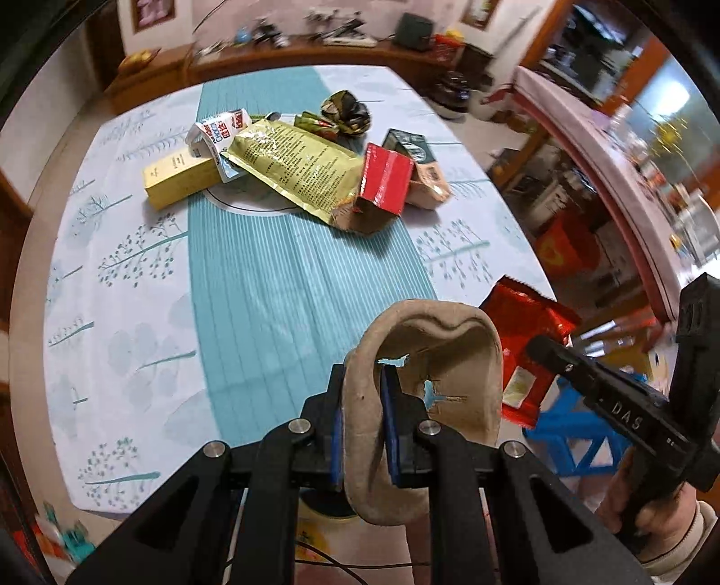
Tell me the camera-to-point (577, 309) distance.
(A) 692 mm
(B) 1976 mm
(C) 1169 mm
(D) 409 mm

(C) 1169 mm

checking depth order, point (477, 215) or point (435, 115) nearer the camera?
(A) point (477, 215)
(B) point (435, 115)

(A) point (477, 215)

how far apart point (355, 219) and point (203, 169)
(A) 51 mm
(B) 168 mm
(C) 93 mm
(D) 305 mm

(B) 168 mm

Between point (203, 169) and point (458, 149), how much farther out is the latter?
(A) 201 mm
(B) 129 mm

(B) 129 mm

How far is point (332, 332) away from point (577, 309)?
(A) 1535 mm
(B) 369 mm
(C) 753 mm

(A) 1535 mm

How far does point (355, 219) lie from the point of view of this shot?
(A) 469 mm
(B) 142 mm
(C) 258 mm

(C) 258 mm

